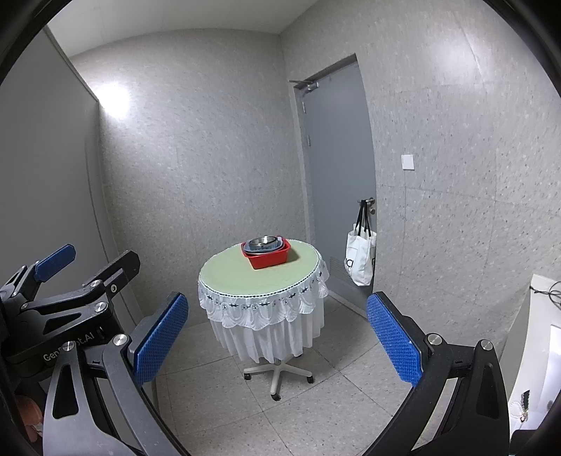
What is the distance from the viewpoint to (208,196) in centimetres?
174.7

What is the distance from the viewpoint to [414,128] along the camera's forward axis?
87.3 centimetres

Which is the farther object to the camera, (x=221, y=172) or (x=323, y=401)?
(x=221, y=172)

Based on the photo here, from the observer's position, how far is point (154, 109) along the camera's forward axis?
4.401 feet

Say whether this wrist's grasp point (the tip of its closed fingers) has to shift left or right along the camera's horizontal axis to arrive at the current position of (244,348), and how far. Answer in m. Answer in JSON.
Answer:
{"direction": "left", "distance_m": 0.148}

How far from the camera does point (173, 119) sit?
4.747 ft

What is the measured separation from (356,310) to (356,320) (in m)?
0.104

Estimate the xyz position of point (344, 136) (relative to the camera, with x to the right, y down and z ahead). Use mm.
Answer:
(495, -744, 1450)

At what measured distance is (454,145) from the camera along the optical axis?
2.283ft

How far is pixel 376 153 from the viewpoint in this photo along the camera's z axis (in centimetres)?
119.0

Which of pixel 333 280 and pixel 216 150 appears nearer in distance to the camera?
pixel 216 150

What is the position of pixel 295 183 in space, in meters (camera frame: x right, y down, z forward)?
(0.166, -0.514, 2.094)

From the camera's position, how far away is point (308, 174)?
2.072 m

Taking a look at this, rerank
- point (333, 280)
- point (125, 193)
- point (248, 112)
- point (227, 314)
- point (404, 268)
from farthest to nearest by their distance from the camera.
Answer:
point (333, 280)
point (248, 112)
point (125, 193)
point (404, 268)
point (227, 314)

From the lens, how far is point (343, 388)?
41.68 inches

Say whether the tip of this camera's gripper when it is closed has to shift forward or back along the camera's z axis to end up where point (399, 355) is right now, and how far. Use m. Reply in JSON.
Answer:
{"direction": "back", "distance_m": 0.057}

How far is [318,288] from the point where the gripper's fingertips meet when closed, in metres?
0.788

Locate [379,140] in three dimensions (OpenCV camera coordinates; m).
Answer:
(0.618, -0.579, 1.129)

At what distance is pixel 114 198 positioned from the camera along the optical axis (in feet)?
4.490

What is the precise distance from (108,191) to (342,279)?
2230 millimetres

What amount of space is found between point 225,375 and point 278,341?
0.829 meters

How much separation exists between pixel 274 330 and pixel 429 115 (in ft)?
4.045

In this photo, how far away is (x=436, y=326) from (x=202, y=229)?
1915mm

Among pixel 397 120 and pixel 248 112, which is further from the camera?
pixel 248 112

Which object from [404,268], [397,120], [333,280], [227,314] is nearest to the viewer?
[227,314]

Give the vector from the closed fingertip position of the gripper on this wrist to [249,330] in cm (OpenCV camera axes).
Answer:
(-11.5, 33.2, 64.1)

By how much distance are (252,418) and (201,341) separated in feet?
3.007
